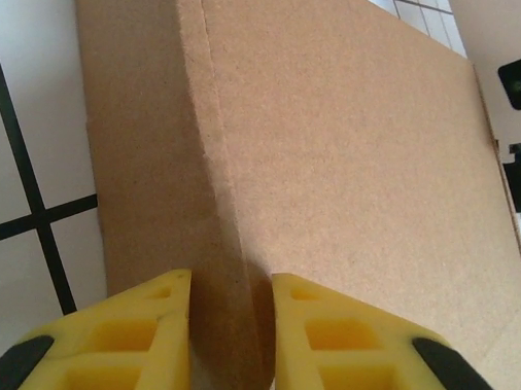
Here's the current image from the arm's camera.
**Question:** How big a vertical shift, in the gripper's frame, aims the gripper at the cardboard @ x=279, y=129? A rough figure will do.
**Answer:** Up: 3 cm.

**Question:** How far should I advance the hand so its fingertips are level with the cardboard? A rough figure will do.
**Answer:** 3 cm.

